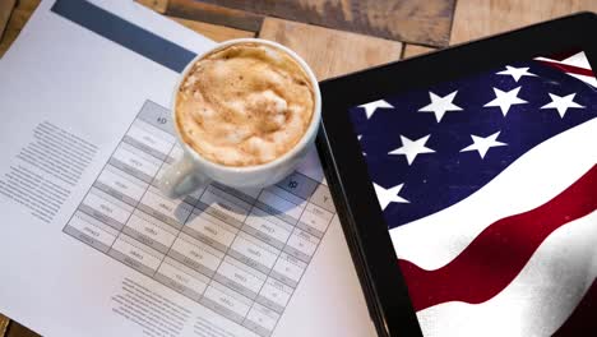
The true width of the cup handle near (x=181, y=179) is 28 millimetres.
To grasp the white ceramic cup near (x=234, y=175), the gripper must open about 86 millimetres.
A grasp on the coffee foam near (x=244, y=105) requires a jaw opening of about 86 millimetres.
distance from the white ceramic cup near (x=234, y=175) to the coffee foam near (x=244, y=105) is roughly 44 millimetres
